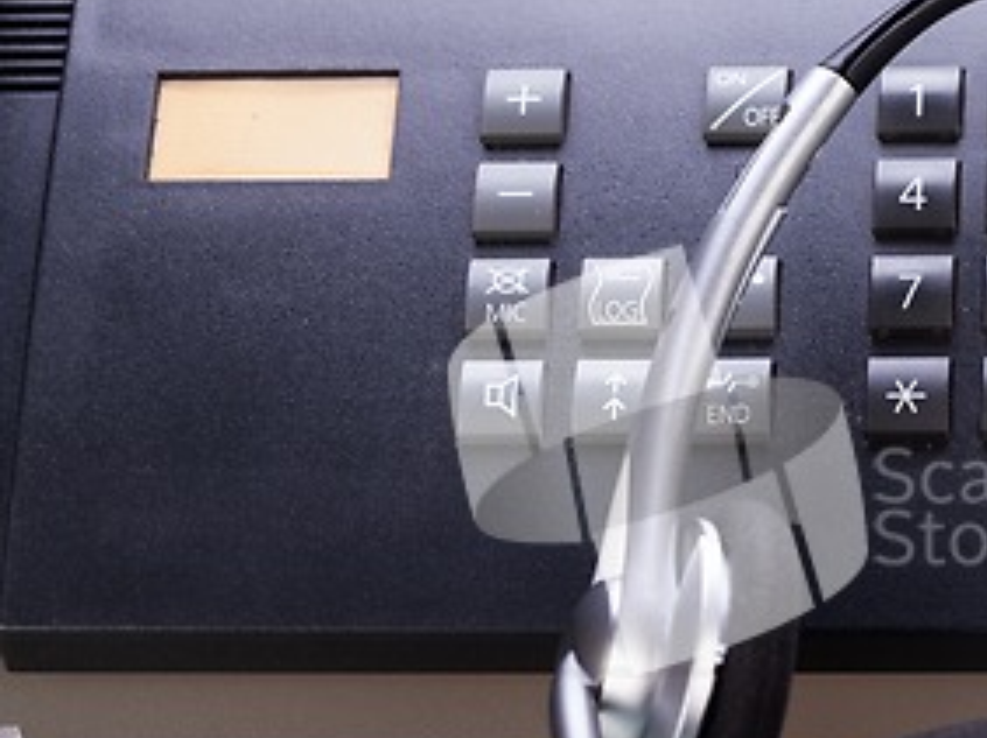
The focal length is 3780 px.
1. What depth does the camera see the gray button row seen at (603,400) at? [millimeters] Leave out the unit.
631
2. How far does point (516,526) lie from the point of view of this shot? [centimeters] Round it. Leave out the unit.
63
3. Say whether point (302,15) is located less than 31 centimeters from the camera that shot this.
No.
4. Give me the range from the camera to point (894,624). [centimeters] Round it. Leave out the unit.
62
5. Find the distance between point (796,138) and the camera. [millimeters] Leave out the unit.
611
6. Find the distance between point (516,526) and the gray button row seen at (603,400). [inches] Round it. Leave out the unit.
1
